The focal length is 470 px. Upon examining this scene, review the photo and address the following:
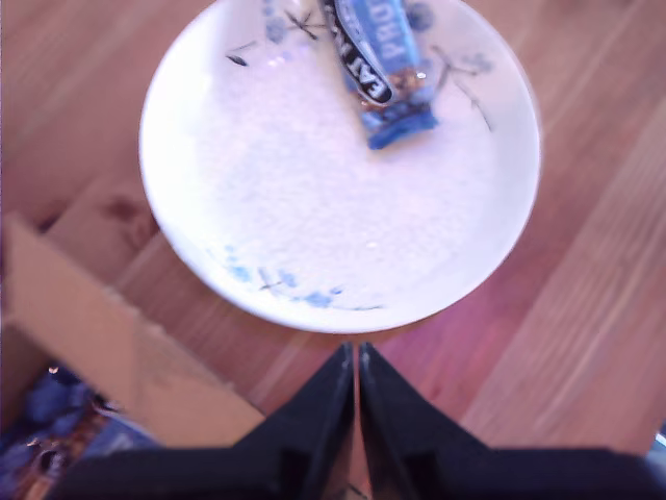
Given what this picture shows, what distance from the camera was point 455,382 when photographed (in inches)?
10.42

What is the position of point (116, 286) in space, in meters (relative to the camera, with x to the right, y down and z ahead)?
(-0.130, 0.018, 0.274)

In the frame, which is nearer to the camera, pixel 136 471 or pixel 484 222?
pixel 136 471

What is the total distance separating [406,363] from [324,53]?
197 millimetres

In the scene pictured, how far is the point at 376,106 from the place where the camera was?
0.976 ft

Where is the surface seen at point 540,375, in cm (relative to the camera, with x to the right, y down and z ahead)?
(11.3, 6.8, 26.7)

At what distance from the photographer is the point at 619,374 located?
269 mm

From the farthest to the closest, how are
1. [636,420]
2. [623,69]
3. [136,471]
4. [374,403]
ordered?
[623,69]
[636,420]
[374,403]
[136,471]

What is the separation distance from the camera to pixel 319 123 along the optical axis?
0.295 meters

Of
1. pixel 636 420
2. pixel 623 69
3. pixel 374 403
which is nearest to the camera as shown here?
pixel 374 403

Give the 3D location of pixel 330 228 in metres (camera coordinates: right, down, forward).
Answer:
(-0.006, -0.016, 0.276)

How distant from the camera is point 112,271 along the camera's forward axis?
276 mm

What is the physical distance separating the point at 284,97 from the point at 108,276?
5.90 inches

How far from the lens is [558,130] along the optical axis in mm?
310

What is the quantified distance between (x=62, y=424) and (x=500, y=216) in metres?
0.260

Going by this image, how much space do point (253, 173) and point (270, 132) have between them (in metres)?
0.029

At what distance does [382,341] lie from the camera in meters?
0.270

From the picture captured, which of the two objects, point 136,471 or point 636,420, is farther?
point 636,420

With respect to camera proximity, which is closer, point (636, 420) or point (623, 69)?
point (636, 420)

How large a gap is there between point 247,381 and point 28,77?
9.69 inches

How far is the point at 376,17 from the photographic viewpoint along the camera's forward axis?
29.1 centimetres

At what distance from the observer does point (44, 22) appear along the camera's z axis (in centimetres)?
32.1
